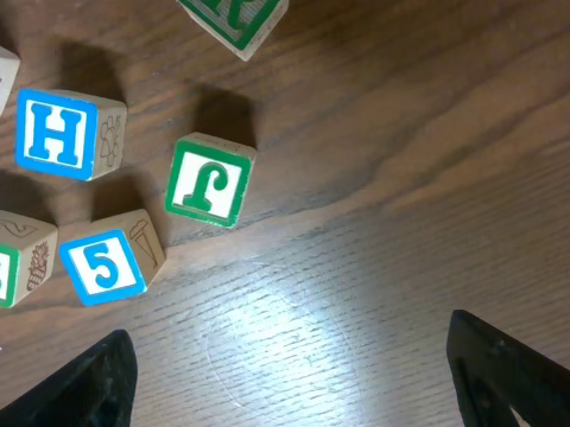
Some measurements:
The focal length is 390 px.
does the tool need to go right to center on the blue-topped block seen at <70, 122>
Nope
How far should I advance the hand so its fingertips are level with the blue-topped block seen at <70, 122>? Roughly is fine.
The blue-topped block seen at <70, 122> lies ahead of the gripper tips, along the gripper axis, by 0.07 m.
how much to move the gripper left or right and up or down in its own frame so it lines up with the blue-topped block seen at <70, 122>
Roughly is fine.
To line the gripper up with the blue-topped block seen at <70, 122> in its own frame, it should move 0.08 m left and 0.04 m up.
